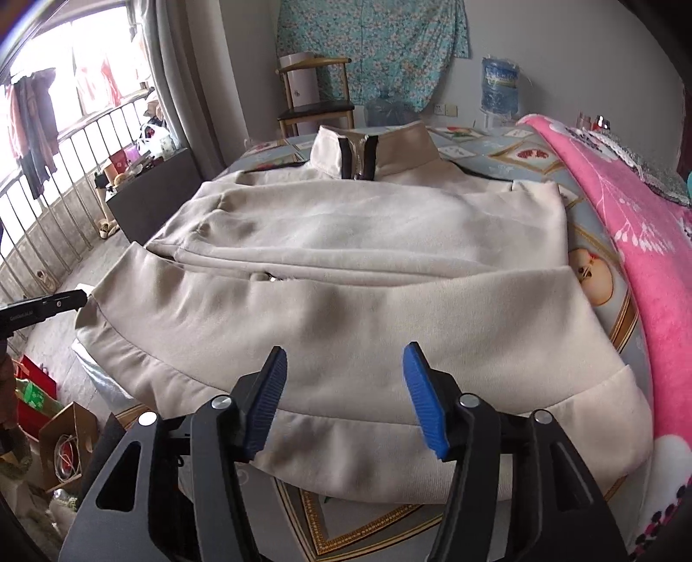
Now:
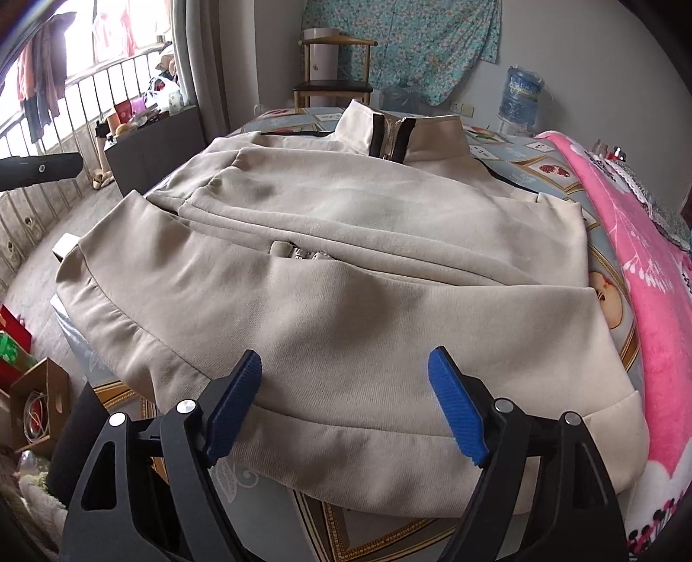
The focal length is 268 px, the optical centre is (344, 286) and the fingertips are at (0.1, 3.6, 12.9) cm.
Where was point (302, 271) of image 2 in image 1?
[276, 291]
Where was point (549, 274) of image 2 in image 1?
[524, 261]
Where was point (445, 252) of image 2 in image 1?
[400, 260]
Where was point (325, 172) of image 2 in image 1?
[300, 202]
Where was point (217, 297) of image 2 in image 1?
[209, 322]
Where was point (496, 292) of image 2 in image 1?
[455, 285]
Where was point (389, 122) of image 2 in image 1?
[353, 143]
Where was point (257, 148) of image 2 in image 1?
[239, 188]
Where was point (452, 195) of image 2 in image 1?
[418, 202]
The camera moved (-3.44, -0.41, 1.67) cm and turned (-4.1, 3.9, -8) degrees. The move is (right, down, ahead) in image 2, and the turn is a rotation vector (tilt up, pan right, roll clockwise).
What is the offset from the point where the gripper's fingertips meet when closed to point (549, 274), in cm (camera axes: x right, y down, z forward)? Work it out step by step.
In image 1: (524, 261)
Lens distortion: too large to triangulate
Estimated depth ≈ 16.5 cm
Right of the camera ≈ 16.2 cm
Down from the camera ≈ -0.9 cm
Offset = (right, down, depth) - fingertips = (16.2, -0.9, 16.5) - (0.1, 3.6, 12.9) = (16.1, -4.5, 3.6) cm
If I closed now, would that point be between the fingertips? no
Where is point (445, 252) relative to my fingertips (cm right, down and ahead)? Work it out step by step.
In image 1: (400, 260)
Lens distortion: small
Corrected for the turn = (400, 260) rotated by (4.1, -3.9, 8) degrees = (386, 248)
Disparity in x = 386 - 445 = -59 px
Pixels from centre = 386 - 344 = 42 px
Depth = (focal length × move right - pixels from centre × move ahead) / disparity = (268 × (-3.44) - 42 × 1.67) / (-59) = (-921.92 - 70.14) / (-59) = -992.06 / (-59) = 16.8 cm
Right of the camera ≈ 6.7 cm
Down from the camera ≈ -2.3 cm
Offset = (right, down, depth) - fingertips = (6.7, -2.3, 16.8) - (0.1, 3.6, 12.9) = (6.6, -5.9, 3.9) cm
If I closed now, would that point be between the fingertips? no
